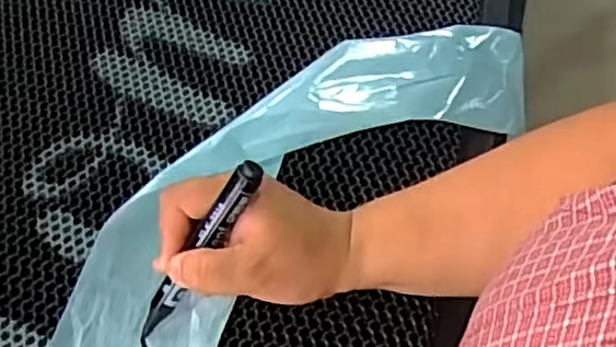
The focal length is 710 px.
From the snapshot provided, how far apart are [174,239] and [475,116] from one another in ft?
0.829

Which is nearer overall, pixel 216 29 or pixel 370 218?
pixel 370 218

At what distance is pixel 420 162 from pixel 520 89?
13.4cm

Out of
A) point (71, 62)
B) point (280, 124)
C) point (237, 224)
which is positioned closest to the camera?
point (237, 224)

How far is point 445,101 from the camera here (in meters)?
0.521

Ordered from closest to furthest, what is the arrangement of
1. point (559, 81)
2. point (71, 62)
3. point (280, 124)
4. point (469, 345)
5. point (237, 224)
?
point (469, 345)
point (237, 224)
point (280, 124)
point (71, 62)
point (559, 81)

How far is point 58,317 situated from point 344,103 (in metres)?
0.241

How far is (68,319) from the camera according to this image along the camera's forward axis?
0.445 meters

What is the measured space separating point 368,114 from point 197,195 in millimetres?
153

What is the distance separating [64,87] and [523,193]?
0.362 metres

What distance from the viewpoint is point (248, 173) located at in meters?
0.383

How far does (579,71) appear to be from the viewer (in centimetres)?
205.9

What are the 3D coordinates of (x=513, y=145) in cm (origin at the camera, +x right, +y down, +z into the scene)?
(12.3, -1.7, 42.0)

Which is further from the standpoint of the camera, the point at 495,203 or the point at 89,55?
the point at 89,55

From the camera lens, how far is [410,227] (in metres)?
0.402

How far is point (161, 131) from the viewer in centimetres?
53.6

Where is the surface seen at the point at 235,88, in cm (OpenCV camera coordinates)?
(-5.7, -6.8, 56.1)

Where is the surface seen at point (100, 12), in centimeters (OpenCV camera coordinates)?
(-17.9, -13.9, 61.4)

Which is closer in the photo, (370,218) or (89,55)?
(370,218)

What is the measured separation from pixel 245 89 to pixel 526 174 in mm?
245

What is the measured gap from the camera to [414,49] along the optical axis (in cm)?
55.9

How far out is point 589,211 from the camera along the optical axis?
0.267 m

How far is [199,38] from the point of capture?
23.40 inches
